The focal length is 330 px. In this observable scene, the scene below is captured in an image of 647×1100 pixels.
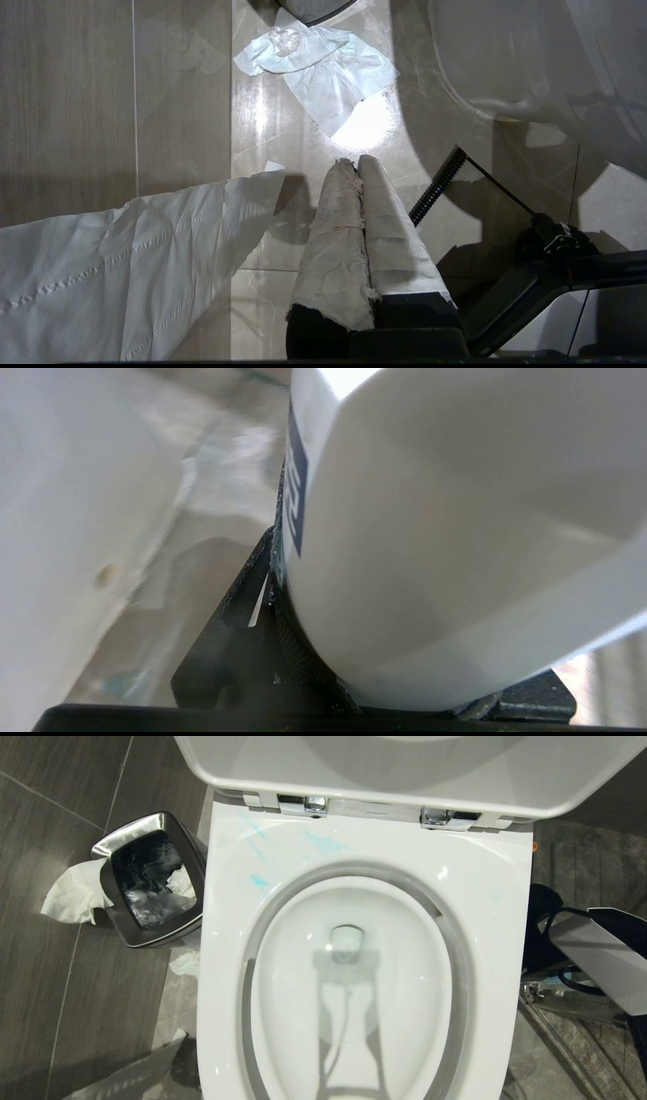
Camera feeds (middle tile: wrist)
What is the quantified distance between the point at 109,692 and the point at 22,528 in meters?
0.139

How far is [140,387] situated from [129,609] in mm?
244

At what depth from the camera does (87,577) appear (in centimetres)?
20.9

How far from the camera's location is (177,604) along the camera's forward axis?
269 millimetres

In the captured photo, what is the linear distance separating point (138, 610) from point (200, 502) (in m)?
0.112

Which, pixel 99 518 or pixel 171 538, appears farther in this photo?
pixel 171 538

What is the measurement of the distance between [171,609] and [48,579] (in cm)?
9.8

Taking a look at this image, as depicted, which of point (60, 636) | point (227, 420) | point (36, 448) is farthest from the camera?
point (227, 420)

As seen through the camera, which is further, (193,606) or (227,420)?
(227,420)

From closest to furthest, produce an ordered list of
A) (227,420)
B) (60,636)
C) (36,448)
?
(36,448), (60,636), (227,420)

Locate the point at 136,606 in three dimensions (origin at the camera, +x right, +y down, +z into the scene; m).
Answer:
(-0.152, 0.046, 0.260)

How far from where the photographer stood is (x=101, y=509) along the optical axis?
0.204 meters

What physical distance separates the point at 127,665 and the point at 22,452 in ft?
0.538

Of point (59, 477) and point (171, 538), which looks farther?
point (171, 538)

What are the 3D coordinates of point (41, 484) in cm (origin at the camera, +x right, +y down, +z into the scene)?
(-13.9, -3.2, 15.7)

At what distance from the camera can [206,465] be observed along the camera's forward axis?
332 millimetres

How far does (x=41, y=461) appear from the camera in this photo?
0.504ft

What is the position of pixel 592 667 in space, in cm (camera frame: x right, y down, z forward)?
(23.8, 10.5, 28.6)

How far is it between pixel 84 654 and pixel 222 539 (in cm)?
13.6

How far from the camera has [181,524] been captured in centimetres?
29.8

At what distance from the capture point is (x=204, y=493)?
0.318 meters

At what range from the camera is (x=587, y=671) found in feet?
0.922

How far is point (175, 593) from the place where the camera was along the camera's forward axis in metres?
0.272
